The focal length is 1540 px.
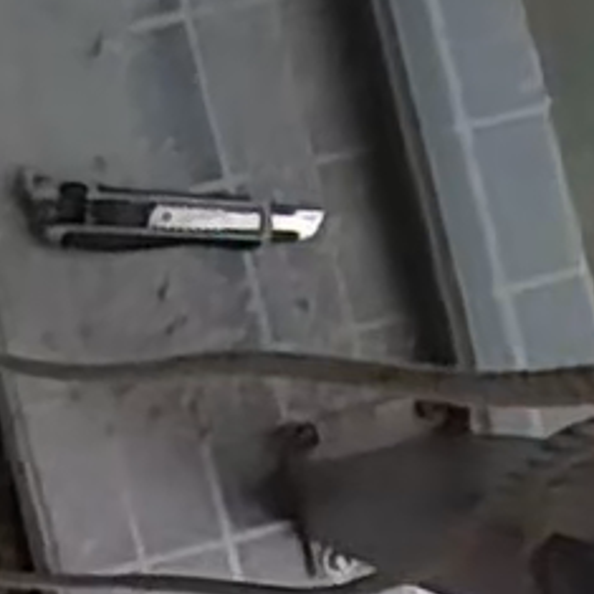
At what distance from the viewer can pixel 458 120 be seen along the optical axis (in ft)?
2.916

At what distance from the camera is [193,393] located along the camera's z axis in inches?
33.97

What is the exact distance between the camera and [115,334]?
0.863 meters

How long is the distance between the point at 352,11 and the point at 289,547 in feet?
1.003

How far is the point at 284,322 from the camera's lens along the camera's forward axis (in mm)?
866

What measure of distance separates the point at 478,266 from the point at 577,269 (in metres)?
0.056

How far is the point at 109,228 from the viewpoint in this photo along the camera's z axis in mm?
840

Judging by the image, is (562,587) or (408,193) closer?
(562,587)

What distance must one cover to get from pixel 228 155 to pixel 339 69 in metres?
0.084

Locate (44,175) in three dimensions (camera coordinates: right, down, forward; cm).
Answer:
(-13.9, -6.7, 84.0)

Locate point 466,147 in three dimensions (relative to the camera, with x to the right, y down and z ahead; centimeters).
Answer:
(9.6, -8.5, 89.0)

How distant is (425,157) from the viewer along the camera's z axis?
33.62 inches

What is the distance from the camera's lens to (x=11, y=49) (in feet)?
2.815

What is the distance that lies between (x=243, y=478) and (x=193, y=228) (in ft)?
0.473

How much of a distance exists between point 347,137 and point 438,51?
70 millimetres

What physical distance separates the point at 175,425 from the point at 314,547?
0.340ft

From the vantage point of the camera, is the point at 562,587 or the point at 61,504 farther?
the point at 61,504

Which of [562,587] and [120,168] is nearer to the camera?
[562,587]

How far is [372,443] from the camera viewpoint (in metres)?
0.862

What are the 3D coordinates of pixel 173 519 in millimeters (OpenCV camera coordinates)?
(-69, 125, 856)

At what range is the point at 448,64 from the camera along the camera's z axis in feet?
2.920
